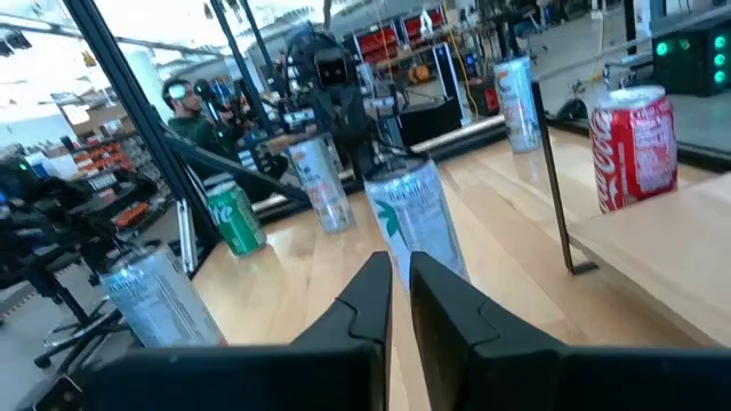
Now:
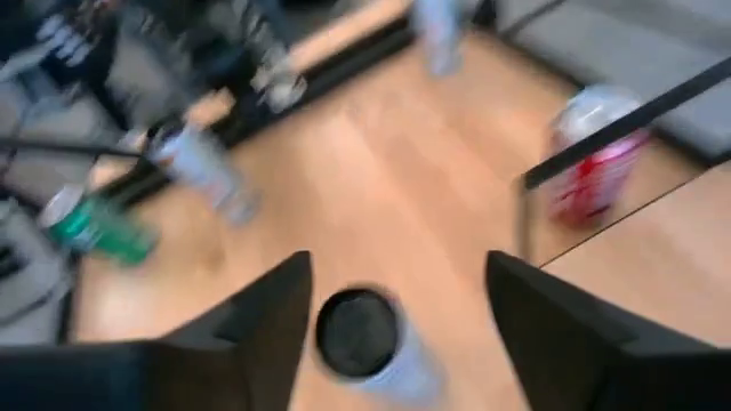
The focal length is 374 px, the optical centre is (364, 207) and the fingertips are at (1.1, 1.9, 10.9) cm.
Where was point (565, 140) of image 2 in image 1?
[601, 120]
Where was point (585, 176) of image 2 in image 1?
[620, 143]
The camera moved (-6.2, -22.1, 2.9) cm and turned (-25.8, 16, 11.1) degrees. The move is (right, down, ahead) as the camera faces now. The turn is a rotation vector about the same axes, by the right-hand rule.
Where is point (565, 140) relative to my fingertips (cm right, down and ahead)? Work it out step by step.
Same point in image 1: (601, 120)
Lens distortion: small
Corrected for the turn = (601, 120) rotated by (25.8, -16, -11.1) degrees = (473, -110)
Parallax in y = -110 - 140 = -250 px
Pixels from centre = -110 - 207 = -317 px
Depth = (focal length × move down - pixels from centre × move ahead) / parallax = (374 × (-22.1) - (-317) × 2.9) / (-250) = (-8265.4 - (-919.3)) / (-250) = -7346.1 / (-250) = 29.4 cm
Right of the camera ≈ 16.0 cm
Down from the camera ≈ -5.3 cm
From the fingertips = (right, down, depth) - fingertips = (16.0, -5.3, 29.4) - (1.1, 1.9, 10.9) = (14.9, -7.2, 18.5) cm
Between the fingers? no
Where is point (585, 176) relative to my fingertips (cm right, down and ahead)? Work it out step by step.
Same point in image 1: (620, 143)
Lens distortion: small
Corrected for the turn = (620, 143) rotated by (25.8, -16, -11.1) degrees = (491, -80)
Parallax in y = -80 - 176 = -256 px
Pixels from centre = -80 - 207 = -287 px
Depth = (focal length × move down - pixels from centre × move ahead) / parallax = (374 × (-22.1) - (-287) × 2.9) / (-256) = (-8265.4 - (-832.3)) / (-256) = -7433.1 / (-256) = 29.0 cm
Right of the camera = (x - centre x) × depth / focal length = (585 - 364) × 29.0 / 374 = 17.1 cm
Down from the camera = (y - centre y) × depth / focal length = (176 - 207) × 29.0 / 374 = -2.4 cm
From the fingertips = (right, down, depth) - fingertips = (17.1, -2.4, 29.0) - (1.1, 1.9, 10.9) = (16.0, -4.3, 18.1) cm
Between the fingers? no
